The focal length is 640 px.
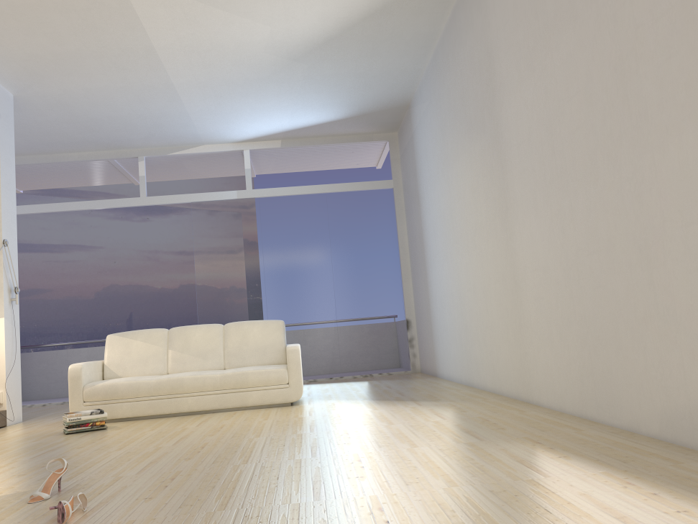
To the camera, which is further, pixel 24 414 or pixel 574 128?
pixel 24 414

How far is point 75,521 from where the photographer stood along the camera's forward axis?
2393mm

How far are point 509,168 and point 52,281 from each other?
11.0 m

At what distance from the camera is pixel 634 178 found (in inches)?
120

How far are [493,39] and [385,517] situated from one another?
3.93m

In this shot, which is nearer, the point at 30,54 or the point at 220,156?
the point at 30,54

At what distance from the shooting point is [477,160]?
5.59 meters

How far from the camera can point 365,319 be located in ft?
30.5

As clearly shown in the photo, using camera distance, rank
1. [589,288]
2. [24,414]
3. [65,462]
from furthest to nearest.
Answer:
[24,414] → [589,288] → [65,462]

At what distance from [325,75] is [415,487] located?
5708mm

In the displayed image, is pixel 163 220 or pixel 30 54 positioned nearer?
pixel 30 54

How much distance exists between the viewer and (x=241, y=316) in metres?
9.18

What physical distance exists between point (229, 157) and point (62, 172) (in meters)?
2.62

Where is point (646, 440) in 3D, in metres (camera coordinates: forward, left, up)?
(3.03, -1.41, -0.84)

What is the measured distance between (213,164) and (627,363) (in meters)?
8.04

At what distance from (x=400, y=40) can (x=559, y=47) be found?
3.10m

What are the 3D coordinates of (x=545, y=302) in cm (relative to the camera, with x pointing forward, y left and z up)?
(429, -132, -27)

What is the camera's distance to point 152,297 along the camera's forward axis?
1445cm

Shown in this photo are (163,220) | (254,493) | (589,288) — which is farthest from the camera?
(163,220)

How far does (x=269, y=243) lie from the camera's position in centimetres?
934

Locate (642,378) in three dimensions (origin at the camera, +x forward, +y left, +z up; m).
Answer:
(3.12, -1.43, -0.57)

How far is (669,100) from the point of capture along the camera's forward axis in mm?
2731

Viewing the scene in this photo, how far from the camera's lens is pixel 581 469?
8.38 feet
